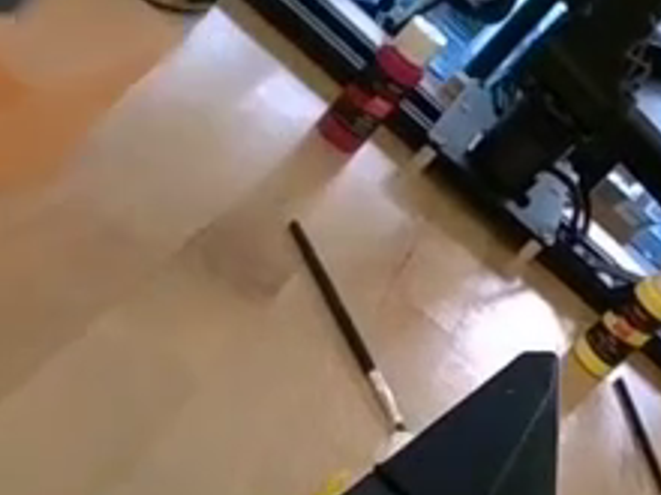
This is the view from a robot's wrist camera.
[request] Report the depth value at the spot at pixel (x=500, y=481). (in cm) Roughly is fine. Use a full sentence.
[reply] In camera coordinates, the spot at pixel (x=500, y=481) has a depth of 7cm.
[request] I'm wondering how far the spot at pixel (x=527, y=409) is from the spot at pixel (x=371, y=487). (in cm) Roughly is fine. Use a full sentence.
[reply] A string stretched from the spot at pixel (x=371, y=487) to the spot at pixel (x=527, y=409) would measure 2cm.
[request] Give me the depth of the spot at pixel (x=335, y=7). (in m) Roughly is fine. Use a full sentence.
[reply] The depth of the spot at pixel (x=335, y=7) is 0.80m.
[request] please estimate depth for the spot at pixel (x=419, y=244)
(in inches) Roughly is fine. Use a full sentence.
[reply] The spot at pixel (x=419, y=244) lies at roughly 25in from the camera.
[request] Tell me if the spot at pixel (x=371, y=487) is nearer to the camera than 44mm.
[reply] nope
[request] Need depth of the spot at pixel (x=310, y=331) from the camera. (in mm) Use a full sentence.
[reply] The distance from the camera to the spot at pixel (x=310, y=331) is 497mm.
